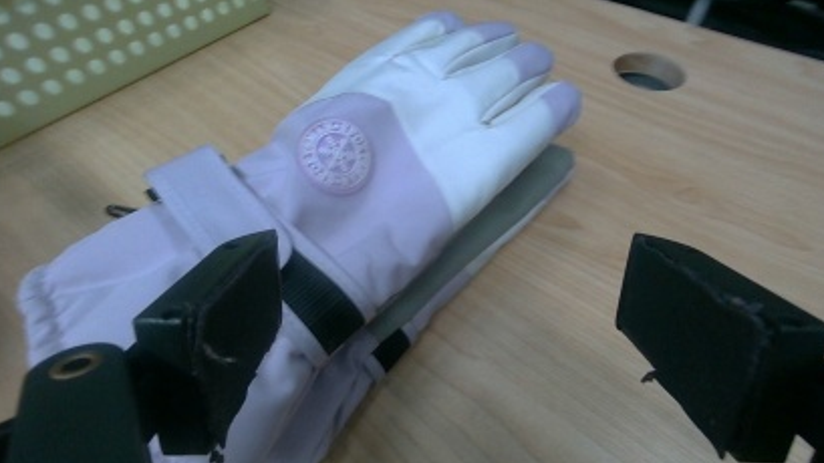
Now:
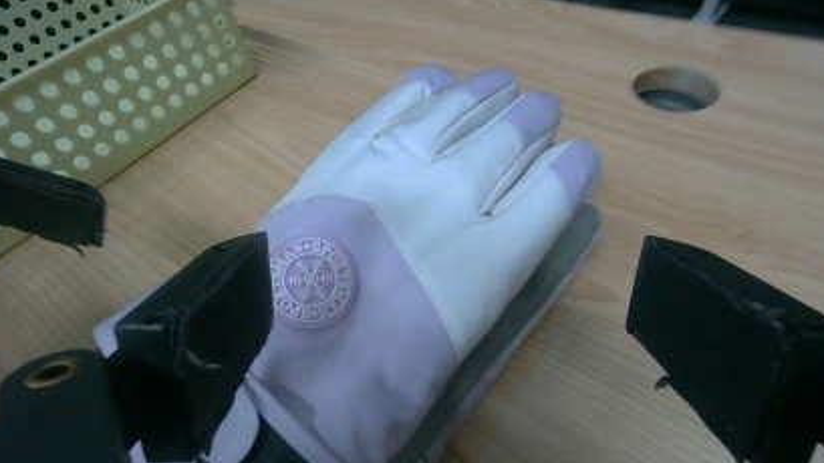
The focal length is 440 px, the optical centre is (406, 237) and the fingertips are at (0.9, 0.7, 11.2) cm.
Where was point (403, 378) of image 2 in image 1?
[408, 236]
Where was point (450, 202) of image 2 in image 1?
[456, 110]
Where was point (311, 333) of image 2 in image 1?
[334, 197]
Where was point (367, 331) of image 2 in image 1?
[380, 201]
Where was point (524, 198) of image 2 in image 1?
[518, 116]
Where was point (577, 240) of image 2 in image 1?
[553, 172]
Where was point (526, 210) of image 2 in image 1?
[519, 124]
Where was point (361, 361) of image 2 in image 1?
[374, 220]
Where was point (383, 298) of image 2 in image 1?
[394, 178]
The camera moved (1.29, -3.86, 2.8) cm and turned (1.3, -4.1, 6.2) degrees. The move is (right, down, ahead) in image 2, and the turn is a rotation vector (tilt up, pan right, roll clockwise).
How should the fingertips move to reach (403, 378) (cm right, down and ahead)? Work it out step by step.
In image 1: (408, 236)
Lens distortion: small
Without the rotation = (408, 236) rotated by (-1.3, 4.1, -6.2) degrees = (440, 244)
Parallax in y = 244 - 378 = -134 px
Pixels from centre = 244 - 237 = 7 px
Depth = (focal length · move down - pixels from centre · move ahead) / parallax = (440 · (-3.86) - 7 · 2.8) / (-134) = (-1698.4 - 19.6) / (-134) = -1718 / (-134) = 12.8 cm
Right of the camera = (x - centre x) · depth / focal length = (403 - 406) · 12.8 / 440 = -0.1 cm
Down from the camera = (y - centre y) · depth / focal length = (378 - 237) · 12.8 / 440 = 4.1 cm
Offset = (right, down, depth) - fingertips = (-0.1, 4.1, 12.8) - (0.9, 0.7, 11.2) = (-1.0, 3.4, 1.6) cm
If I closed now, would that point be between the fingertips? no
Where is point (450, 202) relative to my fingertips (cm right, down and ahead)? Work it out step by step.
In image 1: (456, 110)
Lens distortion: small
Without the rotation = (456, 110) rotated by (-1.3, 4.1, -6.2) degrees = (474, 113)
Parallax in y = 113 - 202 = -89 px
Pixels from centre = 113 - 237 = -124 px
Depth = (focal length · move down - pixels from centre · move ahead) / parallax = (440 · (-3.86) - (-124) · 2.8) / (-89) = (-1698.4 - (-347.2)) / (-89) = -1351.2 / (-89) = 15.2 cm
Right of the camera = (x - centre x) · depth / focal length = (450 - 406) · 15.2 / 440 = 1.5 cm
Down from the camera = (y - centre y) · depth / focal length = (202 - 237) · 15.2 / 440 = -1.2 cm
Offset = (right, down, depth) - fingertips = (1.5, -1.2, 15.2) - (0.9, 0.7, 11.2) = (0.6, -1.9, 4.0) cm
If I closed now, would that point be between the fingertips? no
